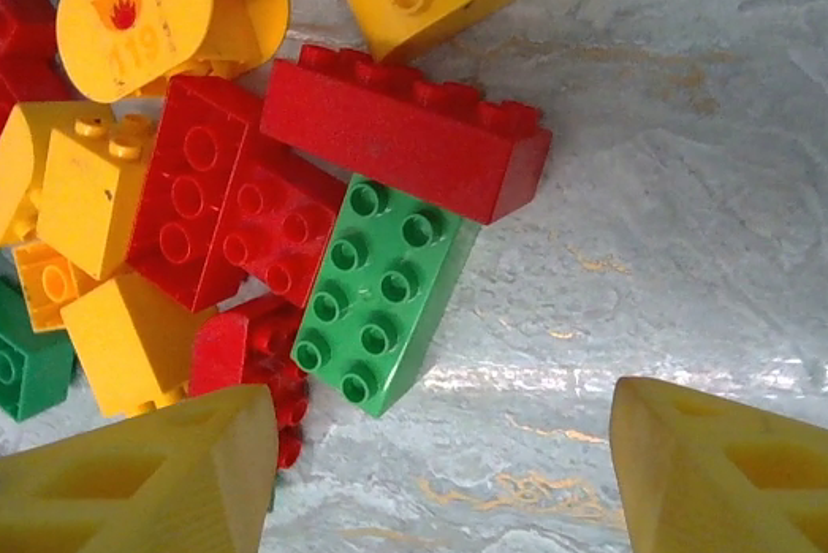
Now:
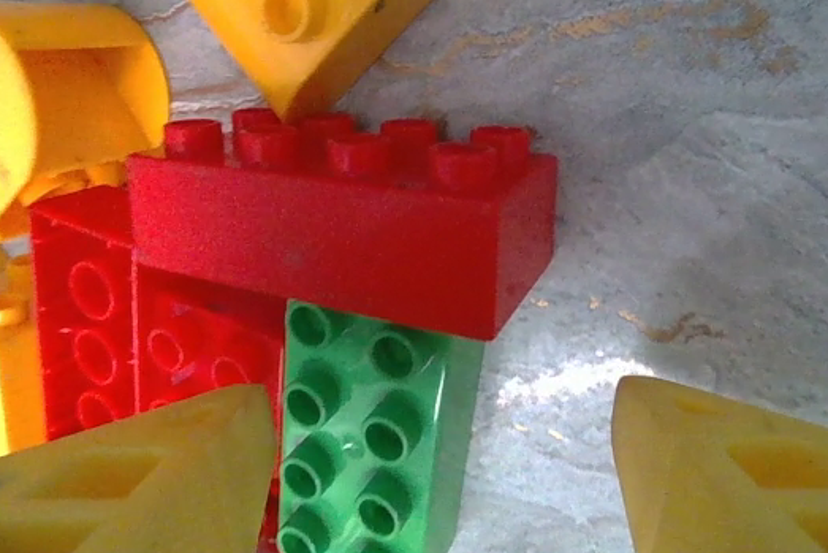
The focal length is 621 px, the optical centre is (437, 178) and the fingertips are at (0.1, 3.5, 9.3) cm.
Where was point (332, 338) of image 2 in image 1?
[377, 212]
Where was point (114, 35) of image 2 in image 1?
out of view
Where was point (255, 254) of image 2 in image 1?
[347, 141]
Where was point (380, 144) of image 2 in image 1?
[447, 93]
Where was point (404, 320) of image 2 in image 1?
[436, 202]
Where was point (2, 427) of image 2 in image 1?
[106, 230]
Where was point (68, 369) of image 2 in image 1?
[163, 202]
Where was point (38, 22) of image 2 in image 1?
out of view
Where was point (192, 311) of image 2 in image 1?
[274, 178]
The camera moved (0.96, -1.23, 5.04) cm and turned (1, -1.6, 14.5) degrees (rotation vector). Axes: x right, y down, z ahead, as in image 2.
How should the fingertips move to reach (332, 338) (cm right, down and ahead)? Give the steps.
Same point in image 1: (377, 212)
Lens distortion: small
With the camera's turn undone = (377, 212) rotated by (-1, 1.6, -14.5) degrees = (406, 234)
Shift in y = 234 − 338 = -104 px
Pixels from centre = 234 − 178 = 56 px
Depth = (focal length × move down − pixels from centre × move ahead) ÷ shift = (621 × (-1.23) − 56 × 5.04) ÷ (-104) = (-763.83 − 282.24) ÷ (-104) = -1046.07 ÷ (-104) = 10.1 cm
Right of the camera = (x − centre x) × depth ÷ focal length = (332 − 437) × 10.1 ÷ 621 = -1.7 cm
Down from the camera = (y − centre y) × depth ÷ focal length = (338 − 178) × 10.1 ÷ 621 = 2.6 cm
From the fingertips = (right, down, depth) − fingertips = (-1.7, 2.6, 10.1) − (0.1, 3.5, 9.3) = (-1.8, -0.9, 0.8) cm
Would the fingertips close on that exact spot? maybe
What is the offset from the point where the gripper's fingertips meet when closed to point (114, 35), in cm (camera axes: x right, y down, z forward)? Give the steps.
Same point in image 1: out of view, so can't triangulate
Estimated depth ≈ 12.7 cm
Right of the camera = (x − centre x) × depth ÷ focal length = (114 − 437) × 12.7 ÷ 621 = -6.6 cm
Down from the camera = (y − centre y) × depth ÷ focal length = (35 − 178) × 12.7 ÷ 621 = -2.9 cm
From the fingertips = (right, down, depth) − fingertips = (-6.6, -2.9, 12.7) − (0.1, 3.5, 9.3) = (-6.7, -6.4, 3.4) cm
Would the fingertips close on that exact spot? no
